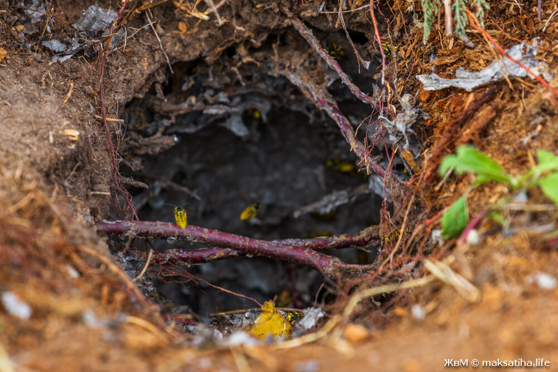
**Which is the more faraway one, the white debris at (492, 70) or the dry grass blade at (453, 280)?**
The white debris.

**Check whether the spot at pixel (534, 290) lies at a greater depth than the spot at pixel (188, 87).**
No.

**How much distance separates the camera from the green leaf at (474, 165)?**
0.252 m.

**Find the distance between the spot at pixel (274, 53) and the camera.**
0.462 m.

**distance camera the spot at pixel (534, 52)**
0.303 m.

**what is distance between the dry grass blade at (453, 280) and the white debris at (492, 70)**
0.148 m.

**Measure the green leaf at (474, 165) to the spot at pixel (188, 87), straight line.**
0.295 m.

